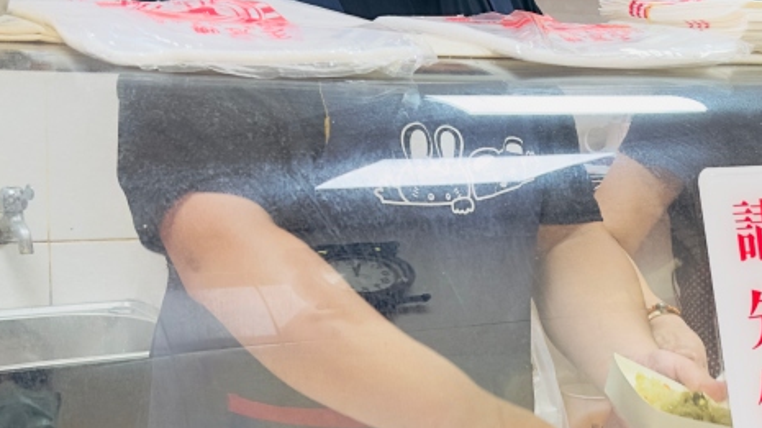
Question: How far from the camera would you say the plastic bag at pixel (226, 35) is?
A: 8.0 feet
B: 4.5 feet
Answer: B

Question: How far from the camera would you say pixel (154, 356) is?
A: 4.4 feet
B: 1.0 feet
C: 2.1 feet
Answer: A

Question: How far from the camera would you say pixel (517, 107) is?
A: 2.5 feet
B: 4.7 feet
C: 8.5 feet
Answer: B

Question: How far from the camera would you say pixel (721, 81) is?
A: 5.0 feet
B: 10.3 feet
Answer: A

Question: How far from the camera would you say pixel (566, 273) is?
A: 4.9 feet
B: 2.9 feet
Answer: A

Question: Estimate the real-world distance between the plastic bag at pixel (226, 35) and pixel (154, 356).
A: 0.8 feet
B: 0.4 feet
C: 0.2 feet
Answer: A

Question: How far apart are pixel (517, 107) and pixel (721, 81) in real space, point to point?
A: 0.3 feet
B: 0.6 feet
C: 0.1 feet
D: 0.2 feet
Answer: B

